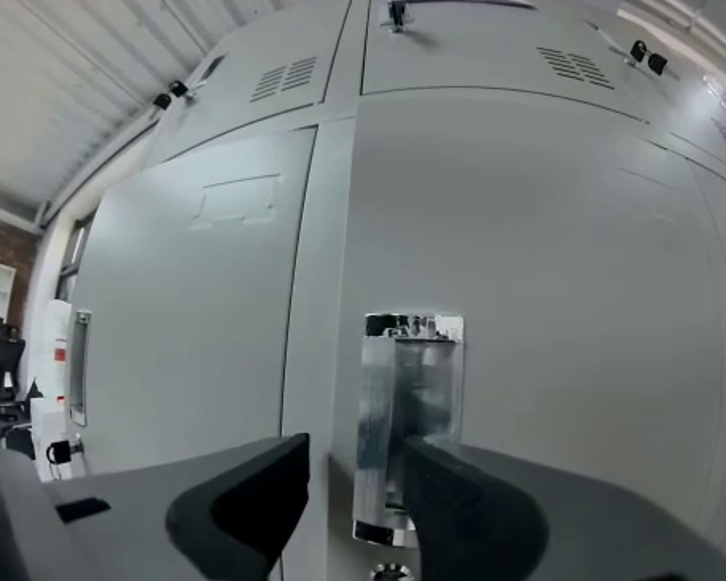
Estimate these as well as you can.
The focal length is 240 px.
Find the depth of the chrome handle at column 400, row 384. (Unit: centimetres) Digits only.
11
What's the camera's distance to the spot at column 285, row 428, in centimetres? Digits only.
11
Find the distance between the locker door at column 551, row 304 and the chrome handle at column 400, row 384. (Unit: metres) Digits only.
0.08
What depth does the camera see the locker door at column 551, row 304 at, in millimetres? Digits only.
97
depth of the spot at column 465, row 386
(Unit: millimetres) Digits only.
95
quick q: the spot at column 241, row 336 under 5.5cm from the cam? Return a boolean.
False
